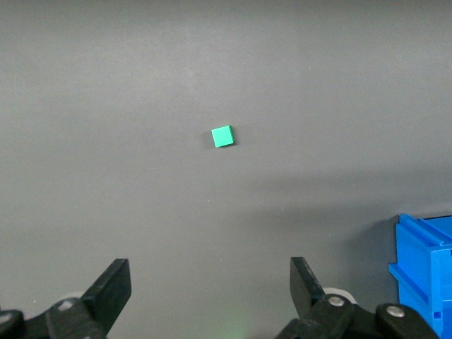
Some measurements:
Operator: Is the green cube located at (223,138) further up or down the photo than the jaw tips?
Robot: up
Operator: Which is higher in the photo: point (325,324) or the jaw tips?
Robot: the jaw tips
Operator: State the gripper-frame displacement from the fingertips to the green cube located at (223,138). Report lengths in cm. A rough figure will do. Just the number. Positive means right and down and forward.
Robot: (0, -10, 38)
